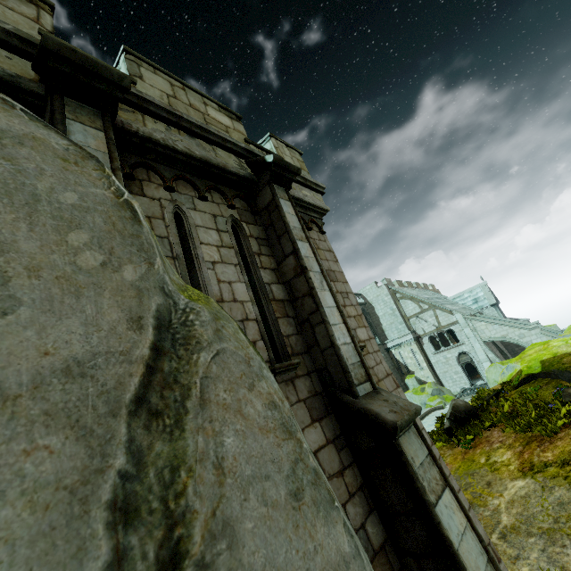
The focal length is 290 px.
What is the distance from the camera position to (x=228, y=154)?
5180mm

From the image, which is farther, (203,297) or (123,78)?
(123,78)

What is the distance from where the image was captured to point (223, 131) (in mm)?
5488

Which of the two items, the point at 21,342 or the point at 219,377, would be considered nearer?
the point at 21,342

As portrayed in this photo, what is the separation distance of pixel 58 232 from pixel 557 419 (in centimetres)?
1280

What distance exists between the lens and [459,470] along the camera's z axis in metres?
10.1

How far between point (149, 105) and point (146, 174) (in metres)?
1.13

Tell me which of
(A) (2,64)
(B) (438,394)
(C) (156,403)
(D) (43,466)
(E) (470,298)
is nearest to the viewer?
(D) (43,466)

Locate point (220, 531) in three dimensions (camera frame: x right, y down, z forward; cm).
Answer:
(-20, 76, 88)

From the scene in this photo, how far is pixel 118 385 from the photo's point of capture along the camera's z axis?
955mm

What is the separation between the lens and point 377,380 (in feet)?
17.1

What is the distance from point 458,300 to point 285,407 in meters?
45.0

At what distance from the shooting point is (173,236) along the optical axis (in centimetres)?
365

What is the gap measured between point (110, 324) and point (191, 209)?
344cm

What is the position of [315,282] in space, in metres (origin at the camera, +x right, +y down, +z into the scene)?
(0.48, -0.05, 4.58)

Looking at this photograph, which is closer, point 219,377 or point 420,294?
point 219,377

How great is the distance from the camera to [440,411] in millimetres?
21781

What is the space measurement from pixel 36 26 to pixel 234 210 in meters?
3.21

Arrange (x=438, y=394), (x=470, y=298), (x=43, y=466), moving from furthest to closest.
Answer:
(x=470, y=298), (x=438, y=394), (x=43, y=466)

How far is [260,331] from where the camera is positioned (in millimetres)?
3877

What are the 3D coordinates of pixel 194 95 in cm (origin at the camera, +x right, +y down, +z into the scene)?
(-171, -359, 540)

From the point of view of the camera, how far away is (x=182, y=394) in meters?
1.07

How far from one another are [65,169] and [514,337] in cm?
3396
